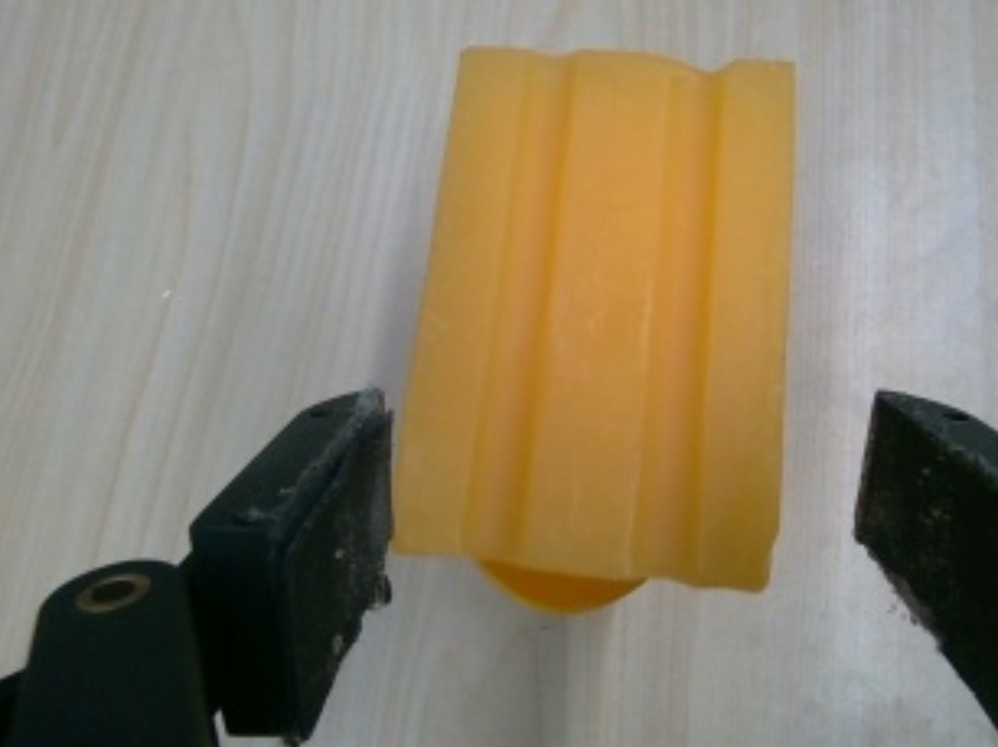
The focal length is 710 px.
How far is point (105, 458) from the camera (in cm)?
22.6
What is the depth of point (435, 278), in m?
0.137
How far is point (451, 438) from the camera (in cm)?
13.0
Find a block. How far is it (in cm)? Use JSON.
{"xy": [601, 311], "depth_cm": 13.3}
